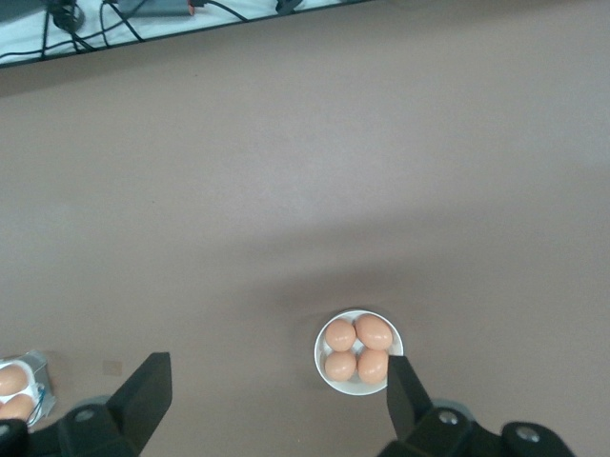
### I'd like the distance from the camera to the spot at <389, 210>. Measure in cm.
Maybe 52 cm.

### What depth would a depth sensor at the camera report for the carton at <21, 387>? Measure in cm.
Maybe 52 cm.

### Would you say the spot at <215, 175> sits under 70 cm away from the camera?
Yes.

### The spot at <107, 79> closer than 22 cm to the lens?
No.

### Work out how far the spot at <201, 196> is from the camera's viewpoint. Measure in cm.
53 cm from the camera.

